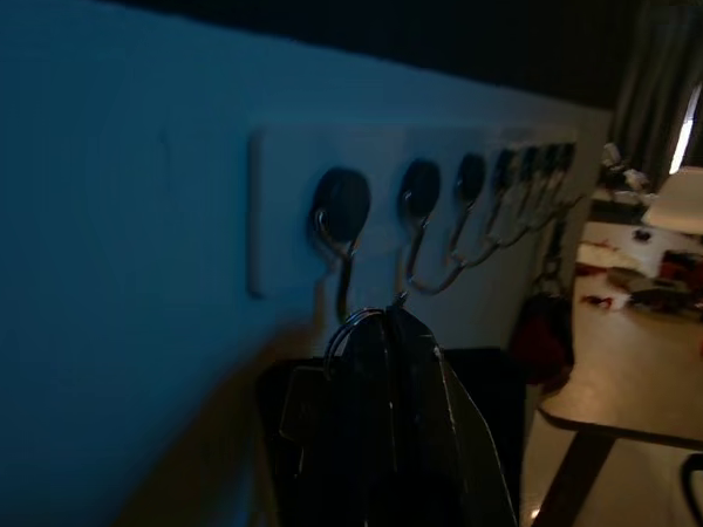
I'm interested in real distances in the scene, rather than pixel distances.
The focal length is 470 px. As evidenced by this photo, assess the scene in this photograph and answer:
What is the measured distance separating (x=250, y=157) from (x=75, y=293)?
0.123 feet

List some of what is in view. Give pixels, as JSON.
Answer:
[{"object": "ring", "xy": [343, 332]}]

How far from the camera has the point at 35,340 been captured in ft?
0.222

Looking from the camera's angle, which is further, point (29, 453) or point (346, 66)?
point (346, 66)

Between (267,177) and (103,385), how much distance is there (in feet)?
0.154

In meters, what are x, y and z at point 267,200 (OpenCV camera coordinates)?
(-0.016, -0.012, 0.092)

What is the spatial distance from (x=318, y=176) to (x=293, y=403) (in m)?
0.048

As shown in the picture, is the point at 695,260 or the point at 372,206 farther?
the point at 695,260

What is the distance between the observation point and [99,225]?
70mm

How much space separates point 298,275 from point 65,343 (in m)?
0.048

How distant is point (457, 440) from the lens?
0.070 metres

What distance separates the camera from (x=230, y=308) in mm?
94

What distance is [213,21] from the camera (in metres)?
0.076

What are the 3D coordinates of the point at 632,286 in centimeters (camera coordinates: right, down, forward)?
(51.5, 4.2, 85.1)

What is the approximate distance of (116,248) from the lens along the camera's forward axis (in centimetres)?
7.3

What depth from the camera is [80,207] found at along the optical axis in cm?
6.7

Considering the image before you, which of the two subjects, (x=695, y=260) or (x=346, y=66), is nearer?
(x=346, y=66)

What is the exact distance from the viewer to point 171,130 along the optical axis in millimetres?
75
